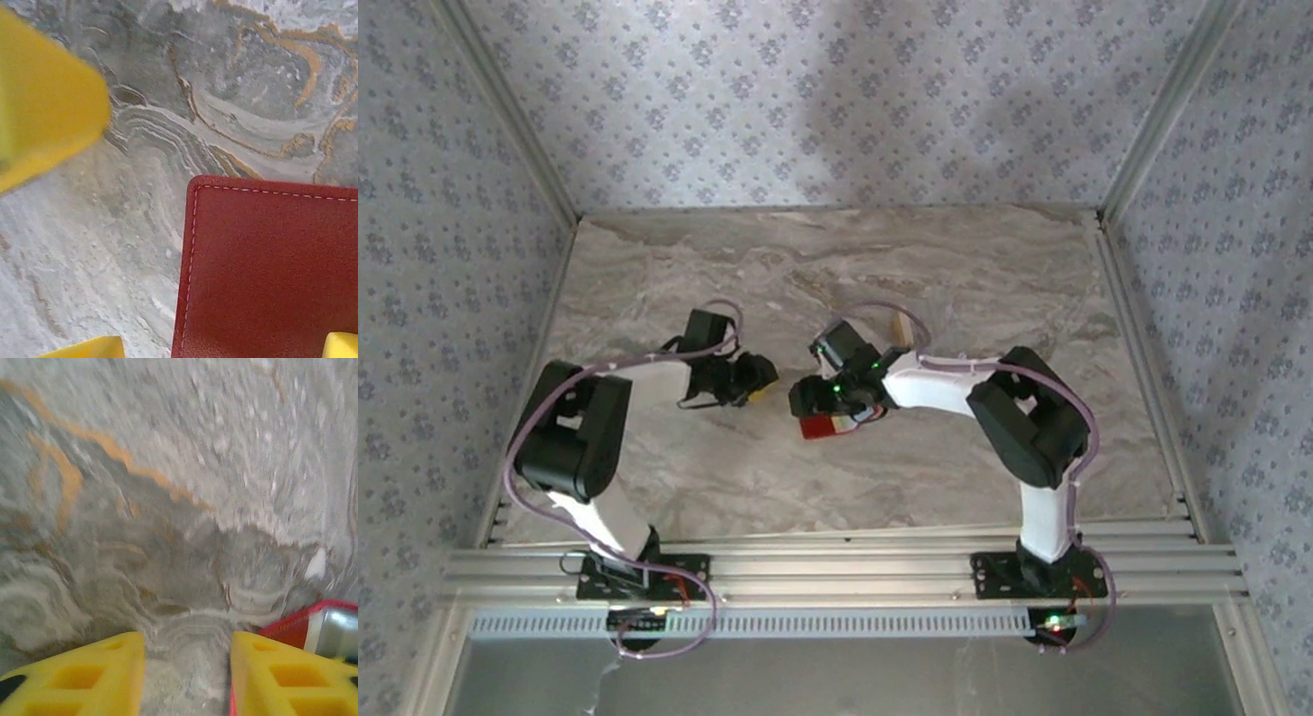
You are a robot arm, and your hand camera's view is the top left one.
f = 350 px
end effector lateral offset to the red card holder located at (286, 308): 0.017 meters to the right
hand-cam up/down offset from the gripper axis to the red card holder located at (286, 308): 0.007 meters up
